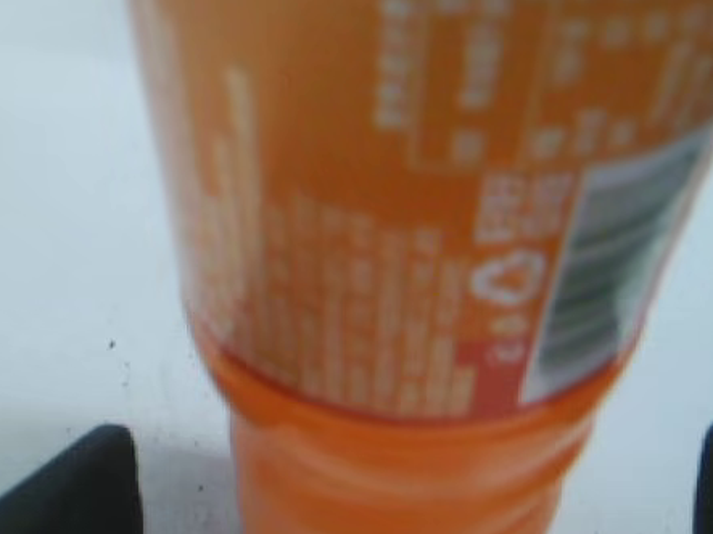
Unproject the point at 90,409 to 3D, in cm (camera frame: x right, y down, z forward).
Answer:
(-5.9, 3.1, 18.1)

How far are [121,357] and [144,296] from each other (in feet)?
0.065

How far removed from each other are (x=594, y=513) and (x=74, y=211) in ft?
0.520

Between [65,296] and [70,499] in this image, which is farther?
[65,296]

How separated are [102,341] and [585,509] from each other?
11.8 cm

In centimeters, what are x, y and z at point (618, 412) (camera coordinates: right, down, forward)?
(6.2, 3.5, 18.6)

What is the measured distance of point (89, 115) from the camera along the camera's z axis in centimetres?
26.3

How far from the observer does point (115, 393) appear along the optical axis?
7.22 inches

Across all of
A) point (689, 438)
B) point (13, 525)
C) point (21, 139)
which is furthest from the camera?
point (21, 139)

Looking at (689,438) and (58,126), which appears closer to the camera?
(689,438)

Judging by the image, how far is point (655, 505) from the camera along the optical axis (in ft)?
0.557

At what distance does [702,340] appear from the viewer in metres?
0.201

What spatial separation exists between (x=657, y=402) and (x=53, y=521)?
5.55 inches

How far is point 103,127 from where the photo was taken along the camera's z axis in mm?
258

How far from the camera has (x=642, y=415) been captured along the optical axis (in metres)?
0.185

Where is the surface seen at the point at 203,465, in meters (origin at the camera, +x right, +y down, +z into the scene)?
(-0.032, 0.042, 0.170)

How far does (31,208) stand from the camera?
22.9 centimetres

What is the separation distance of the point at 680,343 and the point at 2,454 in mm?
160

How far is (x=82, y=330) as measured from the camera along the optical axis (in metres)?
0.197

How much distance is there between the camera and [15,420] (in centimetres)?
17.9

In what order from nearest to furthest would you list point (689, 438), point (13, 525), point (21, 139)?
point (13, 525)
point (689, 438)
point (21, 139)

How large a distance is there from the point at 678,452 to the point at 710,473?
71 mm

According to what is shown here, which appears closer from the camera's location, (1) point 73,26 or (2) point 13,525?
(2) point 13,525
